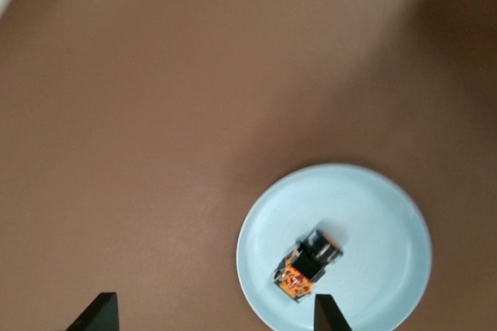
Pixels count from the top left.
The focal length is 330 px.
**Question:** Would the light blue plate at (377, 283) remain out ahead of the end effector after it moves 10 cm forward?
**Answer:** yep

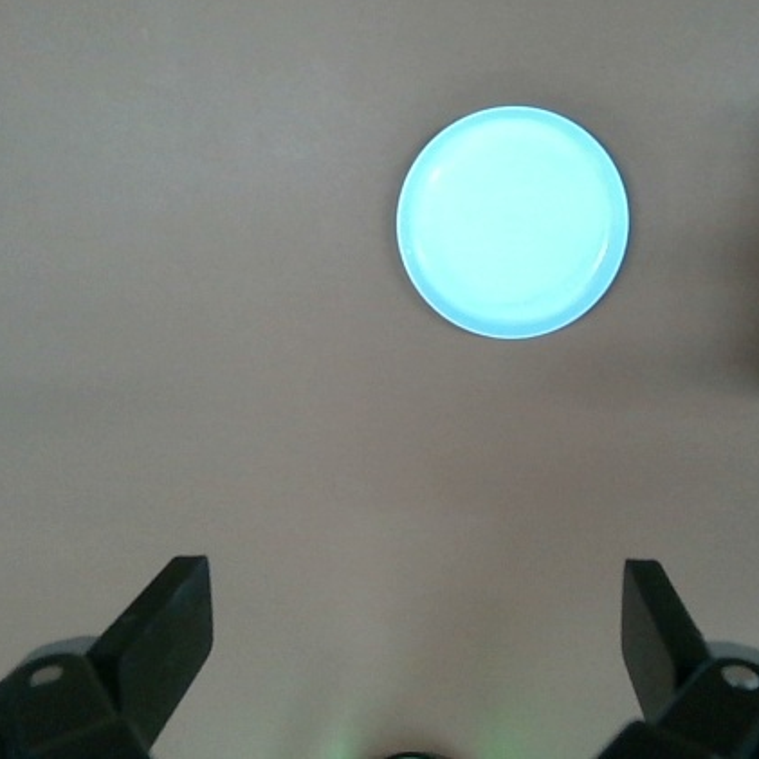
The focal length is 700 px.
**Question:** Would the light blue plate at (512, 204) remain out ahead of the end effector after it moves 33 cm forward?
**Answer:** yep

